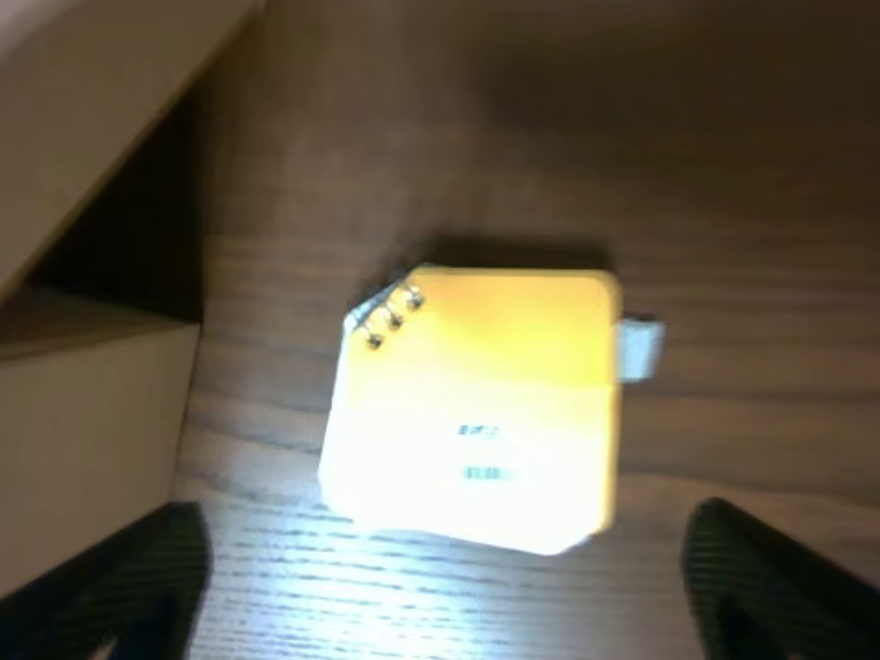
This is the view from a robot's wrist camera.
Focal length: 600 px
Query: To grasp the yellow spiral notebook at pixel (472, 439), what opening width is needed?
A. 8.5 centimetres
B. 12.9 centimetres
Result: A
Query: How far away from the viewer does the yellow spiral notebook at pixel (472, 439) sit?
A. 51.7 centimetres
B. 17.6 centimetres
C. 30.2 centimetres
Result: B
